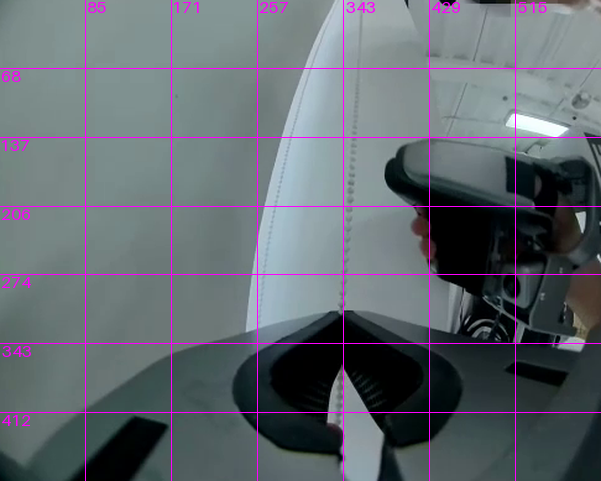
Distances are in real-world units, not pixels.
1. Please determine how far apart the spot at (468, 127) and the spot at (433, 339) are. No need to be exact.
265 cm
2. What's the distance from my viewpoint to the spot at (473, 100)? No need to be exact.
105 cm
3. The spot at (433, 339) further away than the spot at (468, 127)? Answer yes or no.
no
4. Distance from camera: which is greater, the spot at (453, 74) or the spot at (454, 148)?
the spot at (453, 74)
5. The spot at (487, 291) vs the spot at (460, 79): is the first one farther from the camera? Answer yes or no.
no
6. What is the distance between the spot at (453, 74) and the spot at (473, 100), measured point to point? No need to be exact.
50 cm
